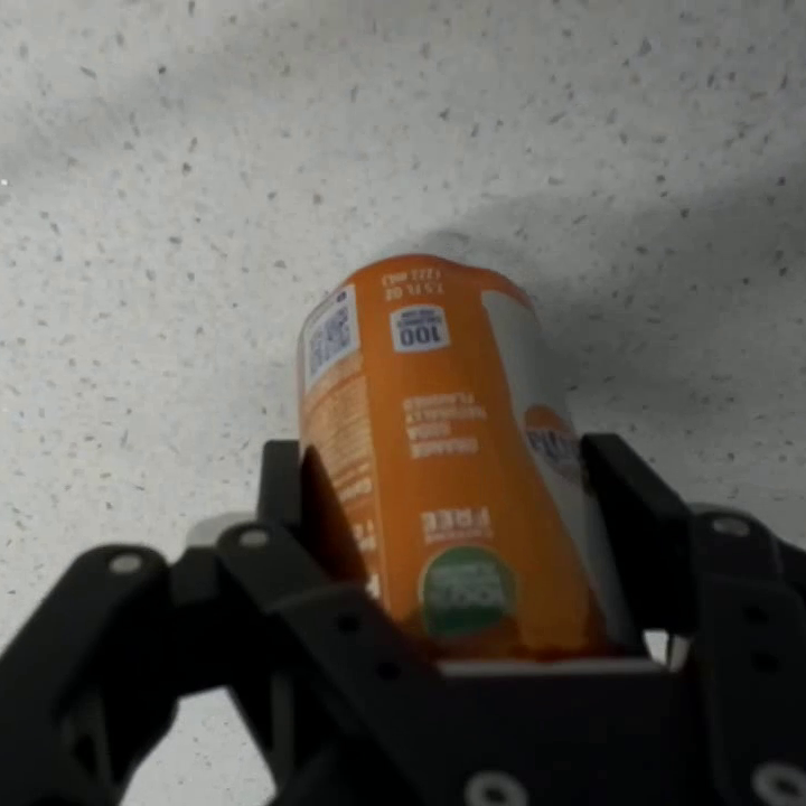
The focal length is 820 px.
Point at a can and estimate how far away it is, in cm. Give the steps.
Location: (436, 448)
Endpoints: (316, 508), (577, 435)
Span in the image = √((577 − 316)² + (508 − 435)²) = 271 px
Actual span ≈ 5.1 cm
Distance = focal length × actual span / span in the image = 820 × 5.1 / 271 = 15.4 cm
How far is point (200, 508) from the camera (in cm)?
27.1
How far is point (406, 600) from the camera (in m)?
0.126
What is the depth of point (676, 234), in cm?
20.2
